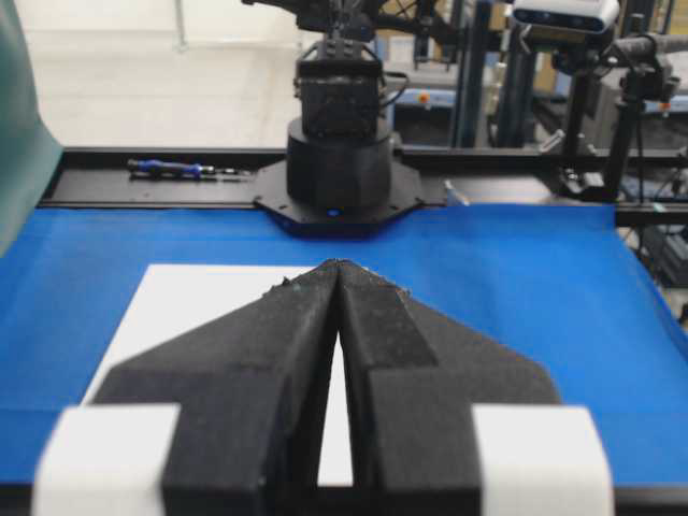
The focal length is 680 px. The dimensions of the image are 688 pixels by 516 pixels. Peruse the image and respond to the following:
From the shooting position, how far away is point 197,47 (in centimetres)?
412.3

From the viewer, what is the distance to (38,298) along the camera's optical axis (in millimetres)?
655

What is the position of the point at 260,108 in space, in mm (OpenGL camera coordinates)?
(-337, 691, -3241)

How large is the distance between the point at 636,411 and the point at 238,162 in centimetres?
87.5

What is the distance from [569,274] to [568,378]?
632 millimetres

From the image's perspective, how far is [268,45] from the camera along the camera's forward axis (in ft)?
13.076

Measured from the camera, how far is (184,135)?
2932mm

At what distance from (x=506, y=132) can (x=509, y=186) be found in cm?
125.8

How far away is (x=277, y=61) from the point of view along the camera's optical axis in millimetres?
3909

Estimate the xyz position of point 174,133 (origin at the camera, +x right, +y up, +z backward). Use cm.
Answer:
(-67.7, 51.8, -295.1)

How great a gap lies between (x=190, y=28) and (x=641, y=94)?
11.623 feet

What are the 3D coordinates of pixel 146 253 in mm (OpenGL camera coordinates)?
(-197, 1, -730)

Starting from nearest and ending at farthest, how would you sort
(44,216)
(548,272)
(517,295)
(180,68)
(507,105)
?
1. (517,295)
2. (548,272)
3. (44,216)
4. (507,105)
5. (180,68)

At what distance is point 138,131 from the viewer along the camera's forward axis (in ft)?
9.700

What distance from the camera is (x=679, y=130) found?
3004 mm

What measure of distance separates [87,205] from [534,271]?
52.0 centimetres

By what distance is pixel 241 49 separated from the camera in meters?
4.113

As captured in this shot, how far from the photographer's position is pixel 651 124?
9.798 feet

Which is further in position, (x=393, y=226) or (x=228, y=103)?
(x=228, y=103)

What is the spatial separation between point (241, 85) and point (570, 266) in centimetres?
302.0

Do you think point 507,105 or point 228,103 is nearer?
point 507,105

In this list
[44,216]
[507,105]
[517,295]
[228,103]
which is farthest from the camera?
[228,103]
